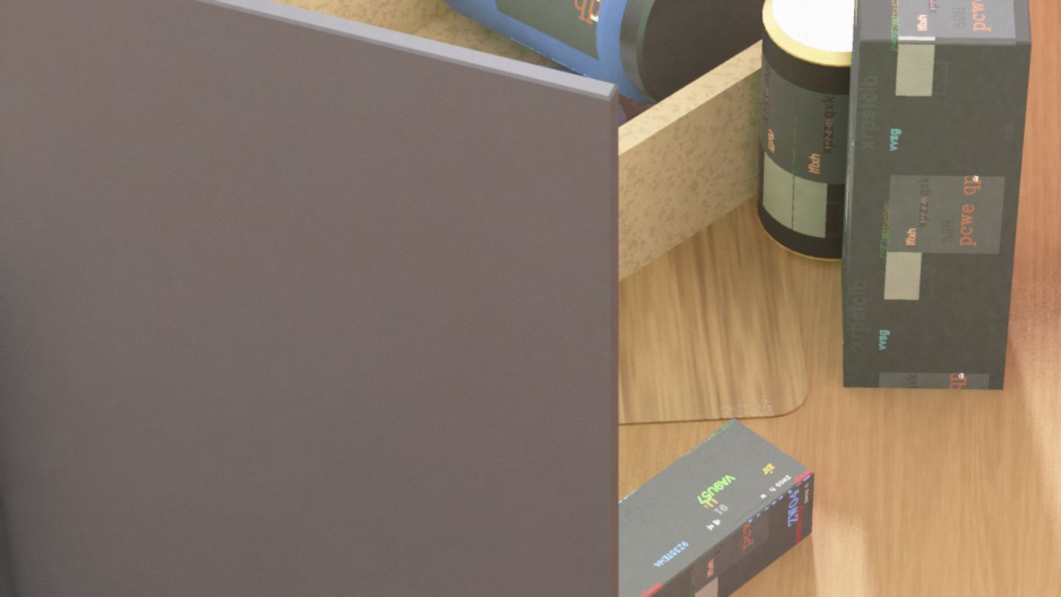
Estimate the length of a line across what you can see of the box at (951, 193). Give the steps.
Physical size ≈ 7.3 cm
Opposite edges: (845, 189), (1019, 197)
Apparent size = √((1019 - 845)² + (197 - 189)²) = 174 px
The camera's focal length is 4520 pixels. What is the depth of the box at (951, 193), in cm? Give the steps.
Distance from the camera = focal length · physical size / apparent size = 4520 · 7.3 / 174 = 189.6 cm
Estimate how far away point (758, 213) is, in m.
2.016
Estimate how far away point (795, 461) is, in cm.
186.3
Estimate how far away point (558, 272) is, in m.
1.473
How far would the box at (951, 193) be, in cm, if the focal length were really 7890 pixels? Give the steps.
Distance from the camera = focal length · physical size / apparent size = 7890 · 7.3 / 174 = 331.0 cm
